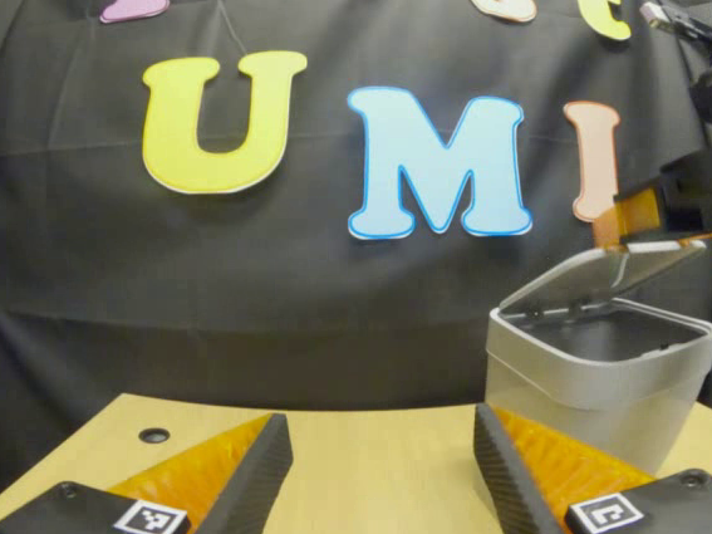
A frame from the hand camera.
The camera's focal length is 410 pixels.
Query: Give an estimate of the distance between point column 397, row 381 and point column 24, row 162. Answer in metres. Round it.
Result: 1.01
Query: How far into the scene is point column 245, row 297, counting from the camera? Answer in metres. Round it.
Result: 0.75
Query: Determine whether point column 396, row 185 is located at a distance greater than 1.2 m from the camera. Return a boolean.
Result: false
Query: Work out which of point column 178, row 93 and point column 641, row 79 is closer to the camera.
Result: point column 178, row 93
Query: Determine whether point column 302, row 390 is positioned at a distance of less than 0.32 m from the camera. Return a boolean.
Result: false
Query: Depth estimate for point column 24, row 162, please. Answer in metres. Round it.
Result: 0.67
